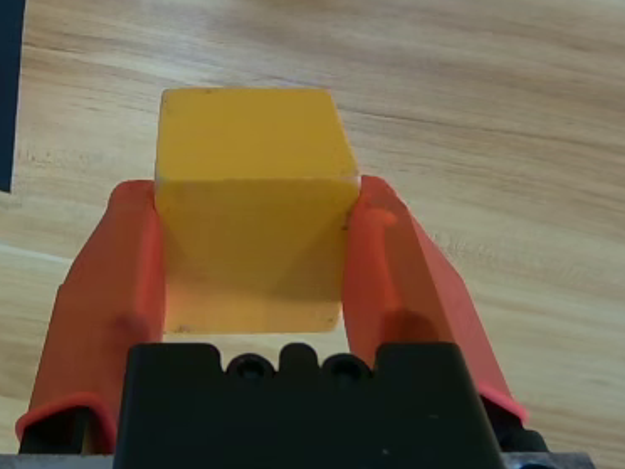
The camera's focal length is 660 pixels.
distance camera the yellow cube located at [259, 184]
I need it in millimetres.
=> 127 millimetres
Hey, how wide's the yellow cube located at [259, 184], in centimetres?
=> 4 centimetres
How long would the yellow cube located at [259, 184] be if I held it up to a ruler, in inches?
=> 2 inches
